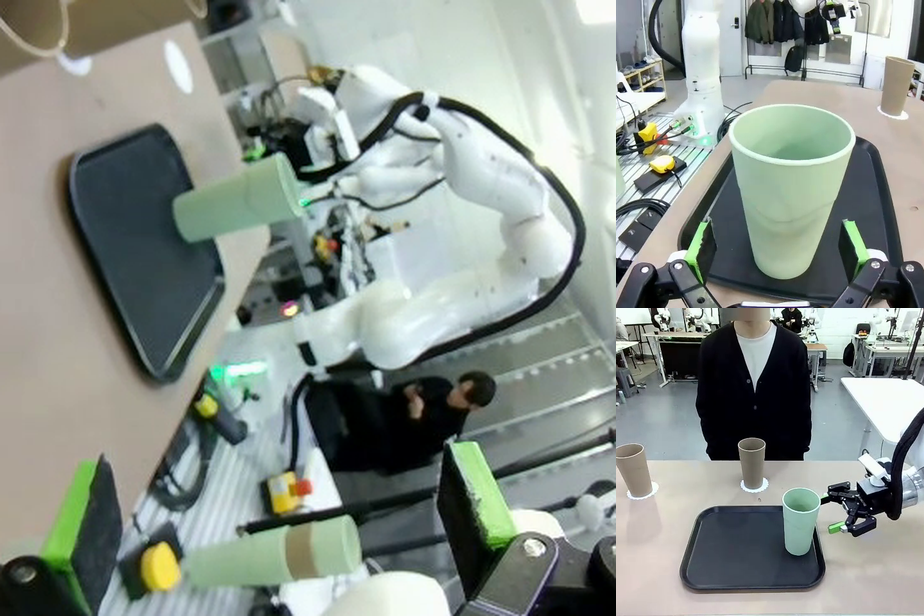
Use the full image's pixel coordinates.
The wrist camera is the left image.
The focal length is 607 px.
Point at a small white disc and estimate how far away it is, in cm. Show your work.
Position in the image: (179, 65)
Edge pixels: (166, 42), (191, 91)
Size in the image = √((191 - 166)² + (91 - 42)²) = 55 px
Physical size ≈ 9.9 cm
Distance = focal length × physical size / size in the image = 607 × 9.9 / 55 = 109.3 cm
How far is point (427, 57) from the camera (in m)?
4.861
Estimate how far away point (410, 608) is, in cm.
42.8
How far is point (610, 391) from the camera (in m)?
3.692
